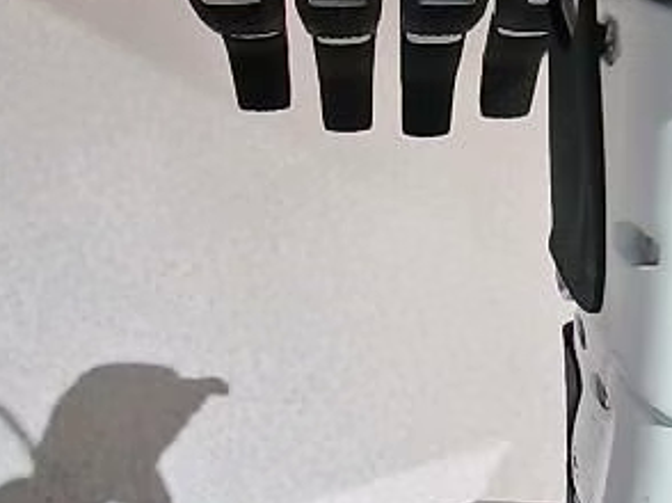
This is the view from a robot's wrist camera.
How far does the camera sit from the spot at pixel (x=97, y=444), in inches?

24.7 in

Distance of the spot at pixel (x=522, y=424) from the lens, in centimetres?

76.0 cm

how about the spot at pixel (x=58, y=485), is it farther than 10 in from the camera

yep

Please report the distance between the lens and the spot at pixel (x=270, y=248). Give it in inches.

29.7 in

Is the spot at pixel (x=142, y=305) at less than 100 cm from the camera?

yep

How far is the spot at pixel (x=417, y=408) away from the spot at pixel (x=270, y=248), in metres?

0.214 m

